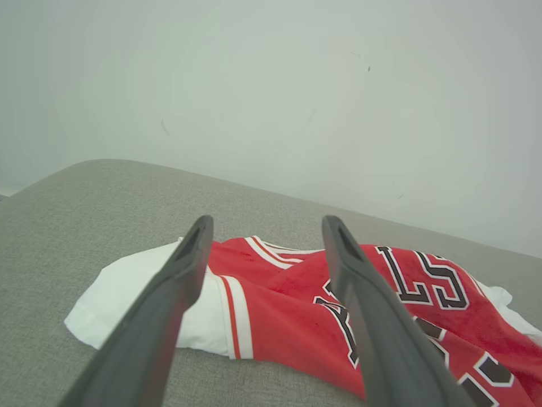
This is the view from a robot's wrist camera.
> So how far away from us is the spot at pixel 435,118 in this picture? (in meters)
0.572 meters.
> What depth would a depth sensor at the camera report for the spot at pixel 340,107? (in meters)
0.569 meters.
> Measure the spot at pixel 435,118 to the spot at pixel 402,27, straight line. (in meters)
0.193 meters.
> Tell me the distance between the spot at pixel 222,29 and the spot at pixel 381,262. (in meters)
0.507 meters.
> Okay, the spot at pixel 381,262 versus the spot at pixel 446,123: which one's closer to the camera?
The spot at pixel 381,262.
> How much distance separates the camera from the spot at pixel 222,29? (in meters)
0.514 meters.
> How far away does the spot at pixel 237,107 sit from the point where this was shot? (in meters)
0.578 meters.
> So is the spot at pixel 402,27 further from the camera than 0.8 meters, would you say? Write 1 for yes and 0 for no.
0
